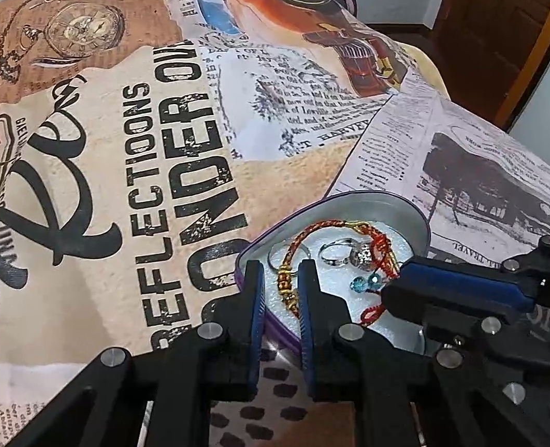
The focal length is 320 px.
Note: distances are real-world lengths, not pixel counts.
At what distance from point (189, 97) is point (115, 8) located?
0.33m

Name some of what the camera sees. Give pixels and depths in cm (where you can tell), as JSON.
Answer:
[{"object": "newspaper-print bedspread", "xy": [158, 177], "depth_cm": 19.9}, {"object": "silver ring", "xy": [337, 253]}, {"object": "red-and-gold braided bracelet", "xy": [308, 232]}]

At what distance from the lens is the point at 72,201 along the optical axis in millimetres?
177

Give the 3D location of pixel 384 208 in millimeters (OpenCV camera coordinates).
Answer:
(59, -7, 165)

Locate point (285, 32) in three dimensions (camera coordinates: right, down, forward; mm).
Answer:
(16, -307, 451)

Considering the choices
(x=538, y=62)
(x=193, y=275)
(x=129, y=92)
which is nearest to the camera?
(x=193, y=275)

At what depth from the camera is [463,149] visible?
0.757 feet

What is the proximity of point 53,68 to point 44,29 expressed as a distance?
103 mm

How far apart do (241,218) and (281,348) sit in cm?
8.0

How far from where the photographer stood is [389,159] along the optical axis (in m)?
0.22

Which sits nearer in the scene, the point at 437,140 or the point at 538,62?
the point at 437,140

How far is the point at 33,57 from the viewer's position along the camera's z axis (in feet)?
0.96

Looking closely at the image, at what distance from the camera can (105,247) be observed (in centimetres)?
16.8

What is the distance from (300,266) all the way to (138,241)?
0.350ft

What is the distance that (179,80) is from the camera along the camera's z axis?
24.0 cm

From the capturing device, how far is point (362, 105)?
0.904ft

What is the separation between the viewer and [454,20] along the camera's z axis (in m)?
1.45

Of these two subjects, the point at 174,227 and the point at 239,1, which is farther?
the point at 239,1
